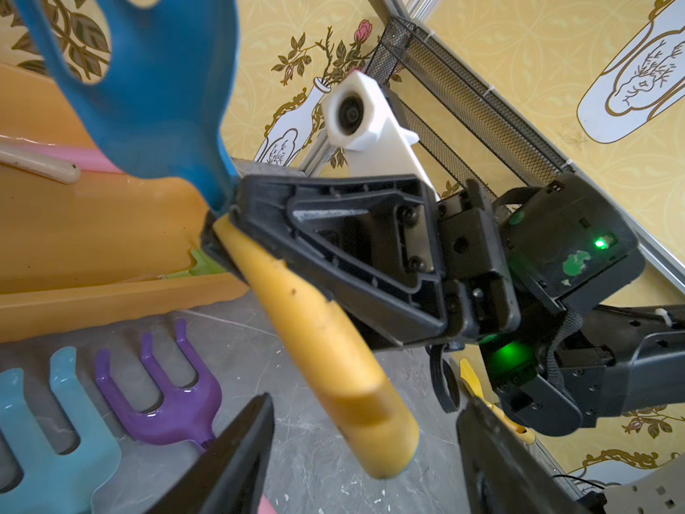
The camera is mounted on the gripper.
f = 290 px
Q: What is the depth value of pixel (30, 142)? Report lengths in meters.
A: 0.315 meters
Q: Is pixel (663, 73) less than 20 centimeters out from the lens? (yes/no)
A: No
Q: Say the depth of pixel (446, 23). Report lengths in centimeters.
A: 59.2 centimeters
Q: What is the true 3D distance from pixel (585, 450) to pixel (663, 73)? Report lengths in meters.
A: 0.710 meters
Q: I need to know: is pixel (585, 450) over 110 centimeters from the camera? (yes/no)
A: No
